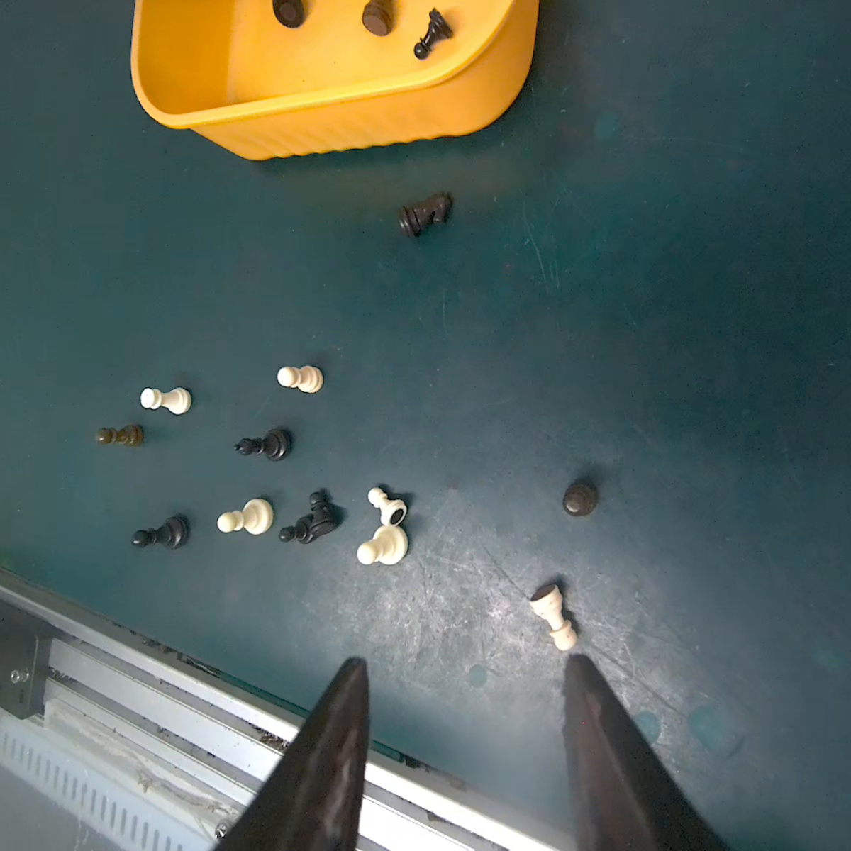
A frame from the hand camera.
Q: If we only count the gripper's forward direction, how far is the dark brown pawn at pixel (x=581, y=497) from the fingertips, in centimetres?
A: It's 13.0 centimetres.
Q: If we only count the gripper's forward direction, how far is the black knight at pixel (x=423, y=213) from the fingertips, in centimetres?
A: It's 24.0 centimetres.
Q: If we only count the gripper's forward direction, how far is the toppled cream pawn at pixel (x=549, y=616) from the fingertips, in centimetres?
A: It's 11.2 centimetres.
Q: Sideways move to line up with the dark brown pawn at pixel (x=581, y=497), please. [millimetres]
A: Looks like 62 millimetres to the right.
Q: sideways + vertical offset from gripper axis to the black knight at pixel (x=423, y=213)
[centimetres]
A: To center the black knight at pixel (x=423, y=213) on the tool axis, the gripper moves 1.8 centimetres to the left and 6.3 centimetres up.
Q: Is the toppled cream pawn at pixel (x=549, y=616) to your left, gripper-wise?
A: No
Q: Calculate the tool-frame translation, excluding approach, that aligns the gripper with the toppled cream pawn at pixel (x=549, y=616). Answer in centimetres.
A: It's 4.9 centimetres to the right and 10.3 centimetres down.
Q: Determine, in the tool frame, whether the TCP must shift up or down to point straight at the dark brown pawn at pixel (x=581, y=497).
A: In the gripper frame, pointing straight at the dark brown pawn at pixel (x=581, y=497) requires the gripper to move down.
